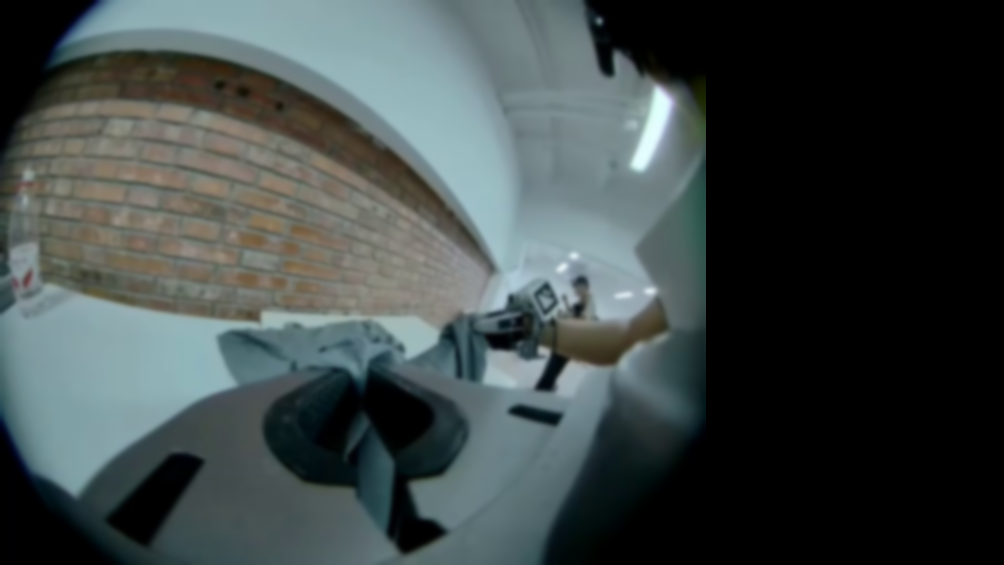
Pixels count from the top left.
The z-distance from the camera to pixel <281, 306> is 21.8 inches.
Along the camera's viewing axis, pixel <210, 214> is 13.5 inches out.
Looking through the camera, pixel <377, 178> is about 23.2 inches away.
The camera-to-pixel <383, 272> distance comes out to 30.7 inches.
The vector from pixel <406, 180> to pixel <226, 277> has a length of 31.4 inches.
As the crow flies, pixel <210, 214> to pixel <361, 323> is 22.1 inches.
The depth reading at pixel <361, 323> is 21.5 inches.
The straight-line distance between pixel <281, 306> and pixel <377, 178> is 23.8 inches.
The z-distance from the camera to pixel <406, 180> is 26.3 inches.
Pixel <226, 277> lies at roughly 16.5 inches from the camera.
